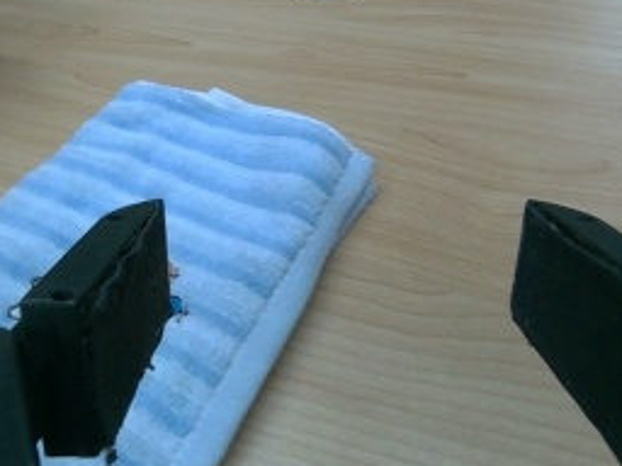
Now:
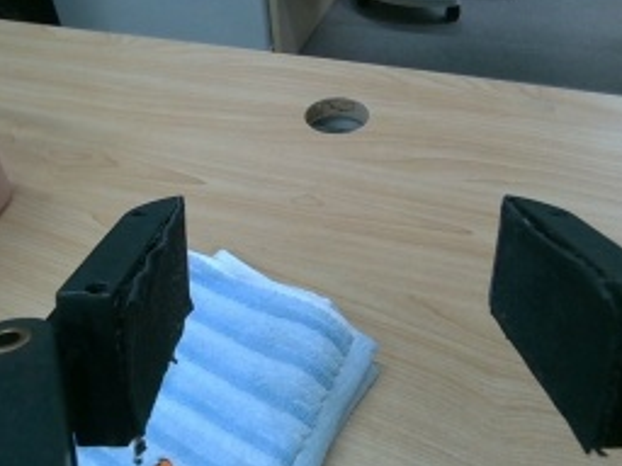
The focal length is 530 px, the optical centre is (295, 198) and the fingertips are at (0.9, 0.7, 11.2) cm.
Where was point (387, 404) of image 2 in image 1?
[387, 217]
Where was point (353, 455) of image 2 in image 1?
[355, 260]
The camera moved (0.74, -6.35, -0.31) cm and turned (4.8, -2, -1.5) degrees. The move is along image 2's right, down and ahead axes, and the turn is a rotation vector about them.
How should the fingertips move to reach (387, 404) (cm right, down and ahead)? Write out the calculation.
In image 1: (387, 217)
Lens distortion: small
With the camera's turn undone = (387, 217) rotated by (-4.8, 2, 1.5) degrees = (406, 265)
Shift in y = 265 − 404 = -139 px
Pixels from centre = 265 − 198 = 67 px
Depth = (focal length × move down − pixels from centre × move ahead) / shift = (530 × (-6.35) − 67 × (-0.31)) / (-139) = (-3365.5 − (-20.77)) / (-139) = -3344.73 / (-139) = 24.1 cm
Right of the camera = (x − centre x) × depth / focal length = (387 − 295) × 24.1 / 530 = 4.2 cm
Down from the camera = (y − centre y) × depth / focal length = (404 − 198) × 24.1 / 530 = 9.4 cm
From the fingertips = (right, down, depth) − fingertips = (4.2, 9.4, 24.1) − (0.9, 0.7, 11.2) = (3.3, 8.7, 12.9) cm
Is that point where the fingertips would close? no
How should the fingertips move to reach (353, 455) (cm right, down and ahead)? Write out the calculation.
In image 1: (355, 260)
Lens distortion: small
With the camera's turn undone = (355, 260) rotated by (-4.8, 2, 1.5) degrees = (373, 308)
Shift in y = 308 − 455 = -147 px
Pixels from centre = 308 − 198 = 110 px
Depth = (focal length × move down − pixels from centre × move ahead) / shift = (530 × (-6.35) − 110 × (-0.31)) / (-147) = (-3365.5 − (-34.1)) / (-147) = -3331.4 / (-147) = 22.7 cm
Right of the camera = (x − centre x) × depth / focal length = (353 − 295) × 22.7 / 530 = 2.5 cm
Down from the camera = (y − centre y) × depth / focal length = (455 − 198) × 22.7 / 530 = 11.0 cm
From the fingertips = (right, down, depth) − fingertips = (2.5, 11.0, 22.7) − (0.9, 0.7, 11.2) = (1.6, 10.3, 11.5) cm
Is that point where the fingertips would close? no
